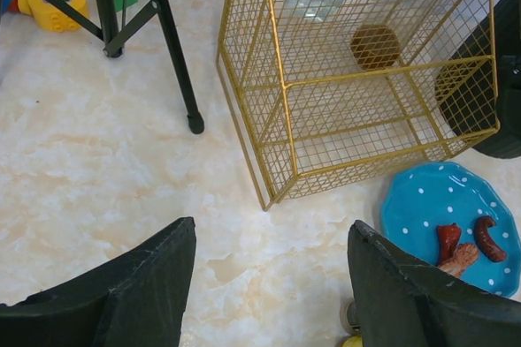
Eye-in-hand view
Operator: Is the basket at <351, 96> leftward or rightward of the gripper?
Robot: Right
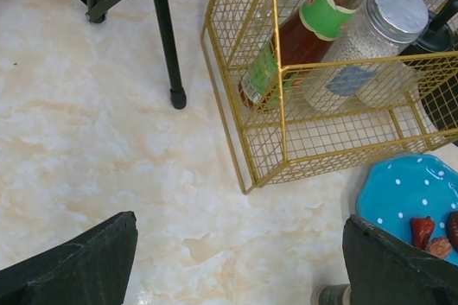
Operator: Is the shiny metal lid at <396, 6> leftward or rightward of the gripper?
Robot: Right
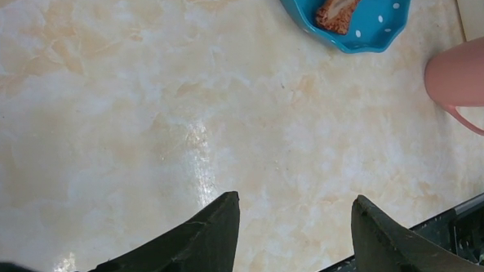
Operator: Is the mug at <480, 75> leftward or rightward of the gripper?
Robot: Right
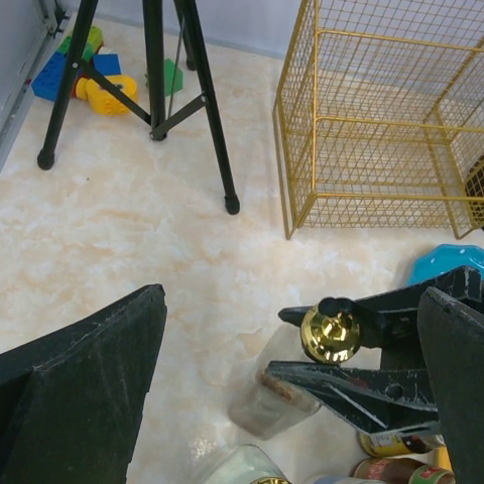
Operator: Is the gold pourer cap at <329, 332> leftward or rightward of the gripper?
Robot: Right
